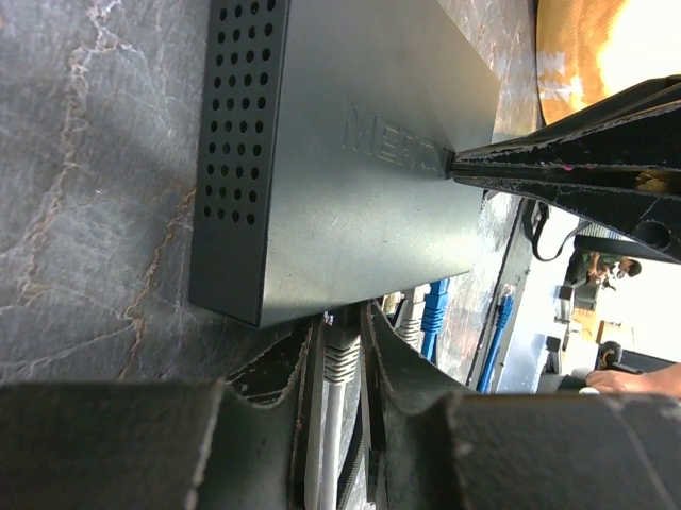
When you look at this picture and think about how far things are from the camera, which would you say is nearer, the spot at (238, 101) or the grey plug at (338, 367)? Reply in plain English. Comparing the spot at (238, 101) with the grey plug at (338, 367), the nearer to the camera is the spot at (238, 101).
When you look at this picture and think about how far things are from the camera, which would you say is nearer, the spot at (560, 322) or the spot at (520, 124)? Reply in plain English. Comparing the spot at (560, 322) with the spot at (520, 124), the nearer to the camera is the spot at (520, 124).
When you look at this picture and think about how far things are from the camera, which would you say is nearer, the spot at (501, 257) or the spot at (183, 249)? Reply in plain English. Comparing the spot at (501, 257) with the spot at (183, 249), the nearer to the camera is the spot at (183, 249).
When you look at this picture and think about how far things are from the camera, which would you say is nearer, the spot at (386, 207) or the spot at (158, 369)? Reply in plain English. Comparing the spot at (386, 207) with the spot at (158, 369), the nearer to the camera is the spot at (158, 369).
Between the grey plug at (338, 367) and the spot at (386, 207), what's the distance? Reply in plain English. Taking depth into account, the grey plug at (338, 367) and the spot at (386, 207) are 56 mm apart.
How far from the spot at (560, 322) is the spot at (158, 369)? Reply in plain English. Measured in 3D, the distance from the spot at (158, 369) to the spot at (560, 322) is 993 mm.
